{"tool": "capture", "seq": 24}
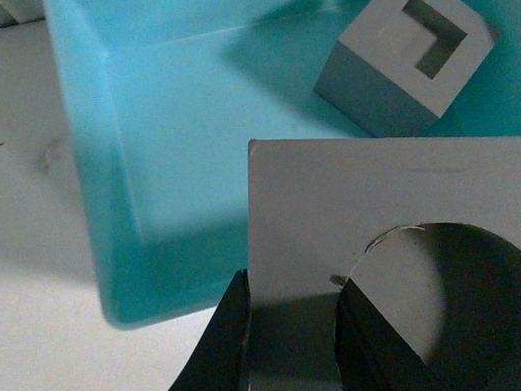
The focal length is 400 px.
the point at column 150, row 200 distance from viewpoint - 315 millimetres
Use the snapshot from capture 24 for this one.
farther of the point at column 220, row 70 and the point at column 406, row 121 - the point at column 220, row 70
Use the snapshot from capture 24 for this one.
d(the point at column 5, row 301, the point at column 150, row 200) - 132 millimetres
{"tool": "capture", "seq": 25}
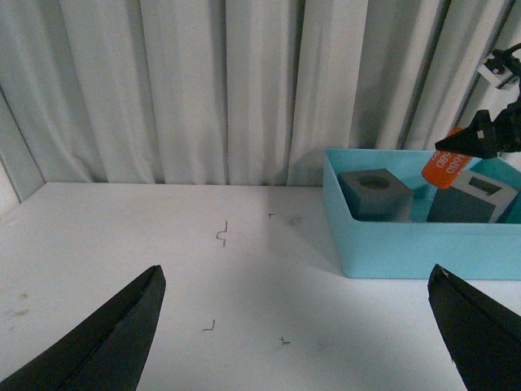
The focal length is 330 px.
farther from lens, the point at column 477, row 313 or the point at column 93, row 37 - the point at column 93, row 37
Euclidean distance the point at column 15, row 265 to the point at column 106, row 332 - 530 millimetres
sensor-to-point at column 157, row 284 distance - 95 millimetres
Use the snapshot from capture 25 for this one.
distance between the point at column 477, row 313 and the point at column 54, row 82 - 672 millimetres
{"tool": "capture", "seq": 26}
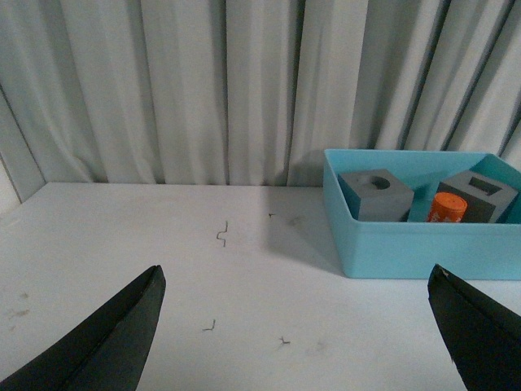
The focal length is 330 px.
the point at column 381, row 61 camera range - 547 millimetres
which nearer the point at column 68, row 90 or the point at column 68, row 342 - the point at column 68, row 342
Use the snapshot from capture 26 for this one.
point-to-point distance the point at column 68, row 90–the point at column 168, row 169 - 225 millimetres
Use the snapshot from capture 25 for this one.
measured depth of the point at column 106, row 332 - 70 millimetres
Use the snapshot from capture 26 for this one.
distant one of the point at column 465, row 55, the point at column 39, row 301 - the point at column 465, row 55
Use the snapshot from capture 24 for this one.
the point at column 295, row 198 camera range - 92 millimetres
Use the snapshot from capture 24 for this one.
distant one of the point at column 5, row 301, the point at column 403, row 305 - the point at column 5, row 301
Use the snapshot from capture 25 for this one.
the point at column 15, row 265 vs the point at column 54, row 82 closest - the point at column 15, row 265
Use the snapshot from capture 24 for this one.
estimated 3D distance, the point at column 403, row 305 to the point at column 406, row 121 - 222 millimetres
